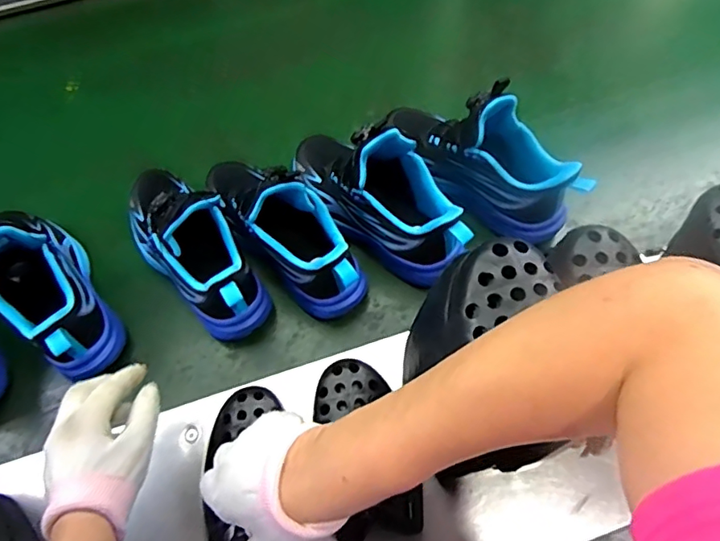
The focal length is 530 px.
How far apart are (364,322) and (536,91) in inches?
16.93

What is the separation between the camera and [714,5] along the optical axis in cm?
82.6

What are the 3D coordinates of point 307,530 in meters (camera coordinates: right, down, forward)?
(-0.031, 0.156, 0.317)

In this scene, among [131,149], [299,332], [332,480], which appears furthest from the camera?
[131,149]

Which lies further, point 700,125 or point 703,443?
point 700,125

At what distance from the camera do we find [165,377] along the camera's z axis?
0.56m

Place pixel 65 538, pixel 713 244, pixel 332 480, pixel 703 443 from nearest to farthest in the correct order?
1. pixel 703 443
2. pixel 332 480
3. pixel 65 538
4. pixel 713 244

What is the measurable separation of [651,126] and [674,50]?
154 mm

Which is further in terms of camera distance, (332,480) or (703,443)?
(332,480)

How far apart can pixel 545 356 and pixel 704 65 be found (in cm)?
74.1

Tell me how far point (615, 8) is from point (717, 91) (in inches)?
8.46

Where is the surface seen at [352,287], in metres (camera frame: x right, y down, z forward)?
(-0.008, 0.019, 0.577)

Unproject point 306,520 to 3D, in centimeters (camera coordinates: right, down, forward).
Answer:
(-3.2, 14.8, 31.4)

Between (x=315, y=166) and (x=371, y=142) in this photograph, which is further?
(x=315, y=166)

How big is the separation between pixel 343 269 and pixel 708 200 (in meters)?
0.32

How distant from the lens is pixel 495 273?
37.9 cm

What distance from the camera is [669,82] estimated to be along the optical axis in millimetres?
760

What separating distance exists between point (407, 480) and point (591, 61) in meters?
0.74

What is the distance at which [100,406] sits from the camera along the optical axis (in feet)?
1.33

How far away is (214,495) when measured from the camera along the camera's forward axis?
1.145ft

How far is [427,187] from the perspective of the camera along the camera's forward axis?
0.58m

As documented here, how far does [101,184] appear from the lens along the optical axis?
712 millimetres

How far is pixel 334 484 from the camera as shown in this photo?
303 millimetres
